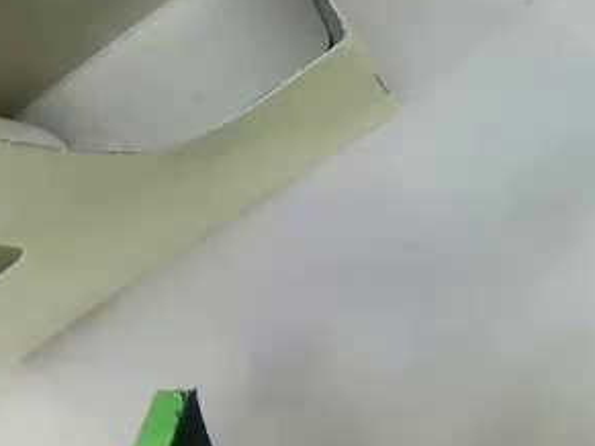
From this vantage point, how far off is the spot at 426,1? Roughly 9.6 inches.
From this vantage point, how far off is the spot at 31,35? Roughly 9.4 inches.
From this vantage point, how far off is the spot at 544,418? Roughly 8.9 inches.
